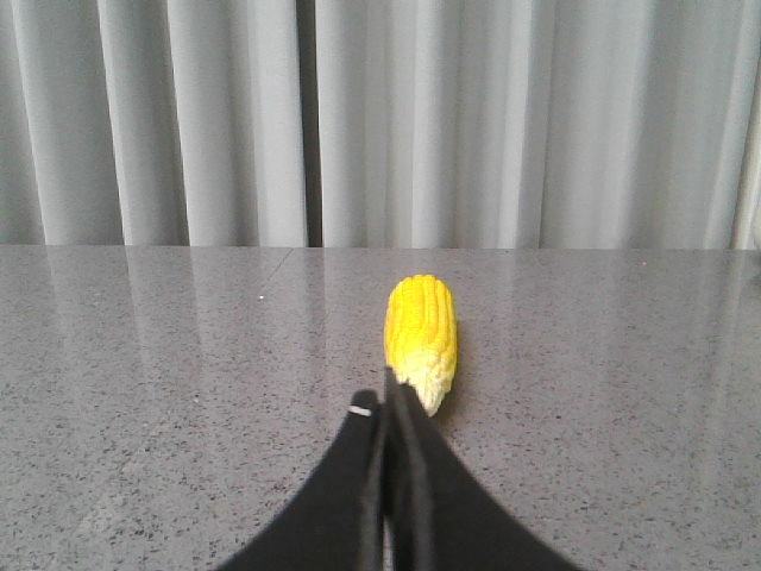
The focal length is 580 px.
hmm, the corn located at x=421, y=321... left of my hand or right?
Right.
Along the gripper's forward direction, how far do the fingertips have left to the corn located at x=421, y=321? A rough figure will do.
10 in.
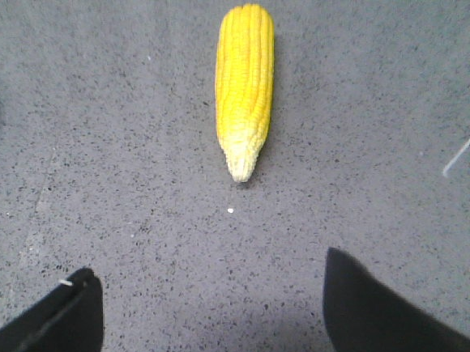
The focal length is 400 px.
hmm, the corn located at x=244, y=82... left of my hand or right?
Right.
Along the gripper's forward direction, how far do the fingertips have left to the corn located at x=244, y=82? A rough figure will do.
9 in.
